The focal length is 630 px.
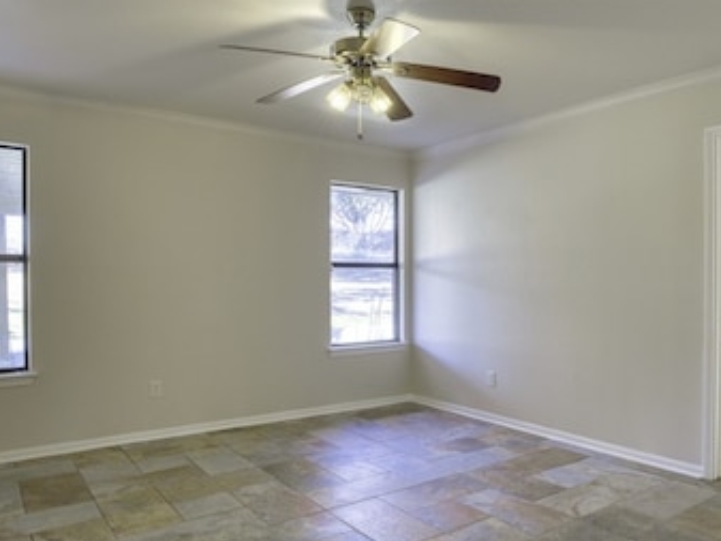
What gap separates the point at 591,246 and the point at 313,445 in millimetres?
2469

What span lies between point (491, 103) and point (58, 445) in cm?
382

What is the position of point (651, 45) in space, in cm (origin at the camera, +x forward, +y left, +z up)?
(324, -157, 121)

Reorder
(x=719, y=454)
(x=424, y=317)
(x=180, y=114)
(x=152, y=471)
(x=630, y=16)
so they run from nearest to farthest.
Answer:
(x=630, y=16) → (x=719, y=454) → (x=152, y=471) → (x=180, y=114) → (x=424, y=317)

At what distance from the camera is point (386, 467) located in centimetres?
407

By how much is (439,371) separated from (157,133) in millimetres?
3067

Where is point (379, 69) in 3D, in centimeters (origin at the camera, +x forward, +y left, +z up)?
(296, -11, 92)

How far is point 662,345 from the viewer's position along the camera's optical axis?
381 cm

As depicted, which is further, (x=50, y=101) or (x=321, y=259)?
(x=321, y=259)

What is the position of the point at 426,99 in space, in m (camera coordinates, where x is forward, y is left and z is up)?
(4.37, -0.48, 1.18)

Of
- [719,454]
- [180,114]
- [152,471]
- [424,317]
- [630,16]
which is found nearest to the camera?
[630,16]

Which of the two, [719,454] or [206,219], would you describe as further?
[206,219]

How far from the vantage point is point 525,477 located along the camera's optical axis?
372 centimetres

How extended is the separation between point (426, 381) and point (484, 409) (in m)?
0.85

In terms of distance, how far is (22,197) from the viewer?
184 inches

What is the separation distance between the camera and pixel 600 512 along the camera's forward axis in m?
3.11

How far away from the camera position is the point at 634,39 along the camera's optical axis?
3.17 metres

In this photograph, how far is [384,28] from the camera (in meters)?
2.74

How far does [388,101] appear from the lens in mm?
3136

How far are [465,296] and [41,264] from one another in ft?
10.4

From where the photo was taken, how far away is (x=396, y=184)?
6.08m

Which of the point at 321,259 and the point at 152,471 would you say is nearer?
the point at 152,471

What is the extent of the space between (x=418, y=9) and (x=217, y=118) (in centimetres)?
254
